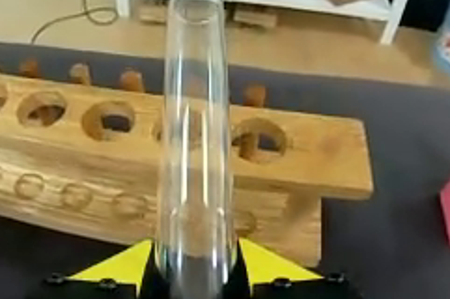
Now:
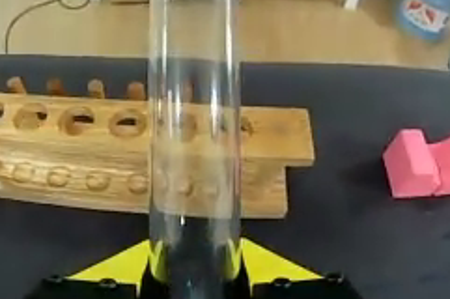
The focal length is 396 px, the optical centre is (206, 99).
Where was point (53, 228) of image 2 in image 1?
[18, 251]
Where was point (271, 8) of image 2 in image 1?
[305, 39]
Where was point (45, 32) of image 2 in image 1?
[70, 46]
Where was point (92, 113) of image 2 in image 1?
[70, 103]
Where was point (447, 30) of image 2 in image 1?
out of view
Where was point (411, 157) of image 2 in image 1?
out of view
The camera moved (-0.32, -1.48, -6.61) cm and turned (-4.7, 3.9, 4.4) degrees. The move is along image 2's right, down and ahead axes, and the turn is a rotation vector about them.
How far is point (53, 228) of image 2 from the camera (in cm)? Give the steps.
Same point in image 1: (18, 251)
Lens distortion: too large to triangulate
Depth ≈ 26.1 cm
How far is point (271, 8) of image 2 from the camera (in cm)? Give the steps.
Same point in image 1: (305, 39)
Lens distortion: small
Without the rotation = (305, 39) rotated by (4.7, -3.9, -4.4) degrees = (272, 0)
Disparity in y = 0 - 8 = -8 px, too small to triangulate
Depth ≈ 163.3 cm
